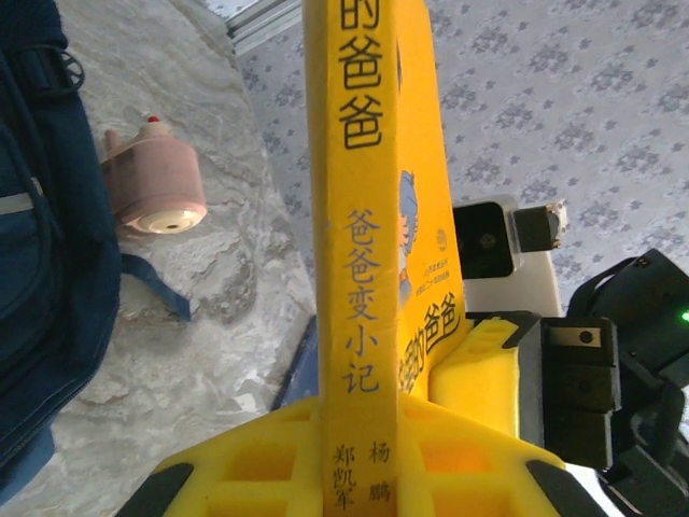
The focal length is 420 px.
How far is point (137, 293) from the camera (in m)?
0.36
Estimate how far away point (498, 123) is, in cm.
61.6
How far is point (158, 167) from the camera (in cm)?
31.6
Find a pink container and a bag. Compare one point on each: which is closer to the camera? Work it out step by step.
Pink container: pixel (163, 189), depth ≈ 31.2 cm
Bag: pixel (43, 270), depth ≈ 22.9 cm
Depths: 22.9 < 31.2
Answer: bag
